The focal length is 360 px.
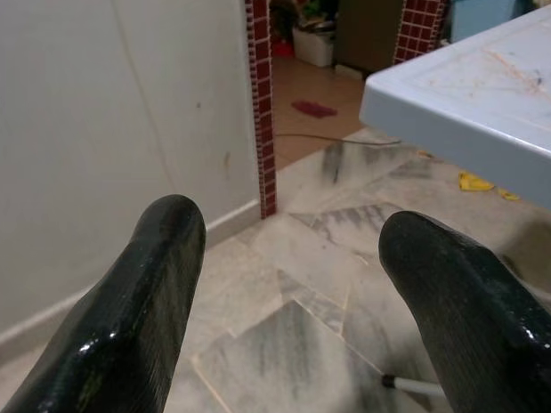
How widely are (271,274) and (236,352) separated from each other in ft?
0.85

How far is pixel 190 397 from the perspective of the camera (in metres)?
0.84

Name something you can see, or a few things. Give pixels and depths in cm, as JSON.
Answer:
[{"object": "table leg", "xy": [416, 385], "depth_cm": 81.4}]

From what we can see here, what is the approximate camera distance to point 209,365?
898 mm

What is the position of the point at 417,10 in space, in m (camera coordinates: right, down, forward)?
(0.558, -0.770, 1.412)

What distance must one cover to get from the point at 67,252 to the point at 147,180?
0.841ft

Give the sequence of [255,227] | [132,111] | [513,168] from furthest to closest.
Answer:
[255,227] → [132,111] → [513,168]

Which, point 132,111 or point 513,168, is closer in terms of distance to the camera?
point 513,168

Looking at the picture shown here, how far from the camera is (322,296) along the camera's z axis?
103.7 cm

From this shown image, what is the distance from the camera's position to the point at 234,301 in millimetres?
1034

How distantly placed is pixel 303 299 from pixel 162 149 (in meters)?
0.56

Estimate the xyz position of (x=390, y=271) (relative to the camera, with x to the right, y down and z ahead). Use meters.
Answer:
(0.034, 0.019, 0.108)

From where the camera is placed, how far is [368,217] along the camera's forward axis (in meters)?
1.28

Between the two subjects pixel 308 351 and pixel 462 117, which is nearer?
pixel 462 117

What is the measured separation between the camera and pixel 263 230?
1246 millimetres

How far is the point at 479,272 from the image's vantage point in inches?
2.85

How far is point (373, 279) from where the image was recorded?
3.535ft

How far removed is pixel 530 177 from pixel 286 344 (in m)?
0.78
